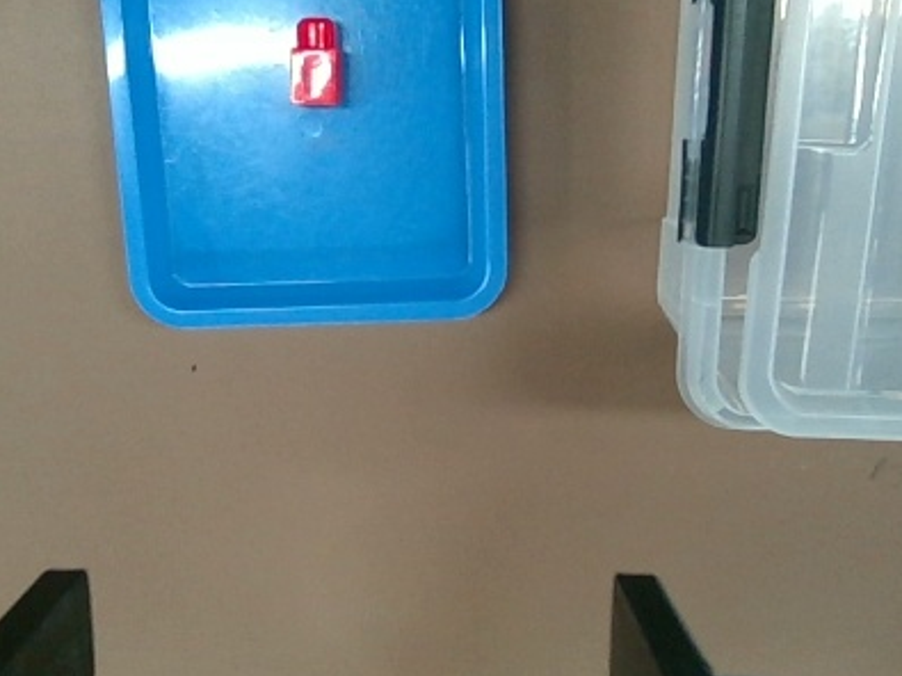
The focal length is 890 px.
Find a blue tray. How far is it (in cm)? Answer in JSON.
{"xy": [300, 295], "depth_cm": 63.6}
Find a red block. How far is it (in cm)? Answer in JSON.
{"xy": [313, 67], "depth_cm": 58.6}
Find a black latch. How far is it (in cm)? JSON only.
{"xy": [738, 67], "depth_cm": 43.9}
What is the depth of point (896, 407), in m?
0.502
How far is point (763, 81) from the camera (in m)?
0.450
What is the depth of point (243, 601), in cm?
70.2
